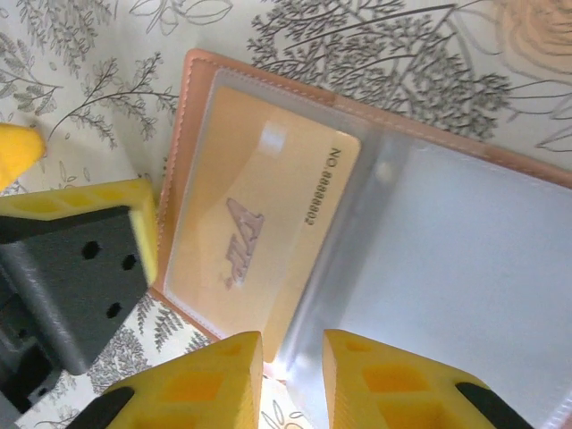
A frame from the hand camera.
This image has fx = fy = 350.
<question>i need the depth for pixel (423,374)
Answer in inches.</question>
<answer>2.6 inches</answer>
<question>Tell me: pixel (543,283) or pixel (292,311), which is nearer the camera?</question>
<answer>pixel (543,283)</answer>
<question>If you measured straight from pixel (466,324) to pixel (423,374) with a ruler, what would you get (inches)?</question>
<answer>1.7 inches</answer>
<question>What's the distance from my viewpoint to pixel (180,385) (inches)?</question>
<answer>2.8 inches</answer>
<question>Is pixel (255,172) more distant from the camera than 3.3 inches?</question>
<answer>yes</answer>
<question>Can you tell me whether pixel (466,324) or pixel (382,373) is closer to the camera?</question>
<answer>pixel (382,373)</answer>
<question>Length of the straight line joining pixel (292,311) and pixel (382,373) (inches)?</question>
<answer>2.3 inches</answer>
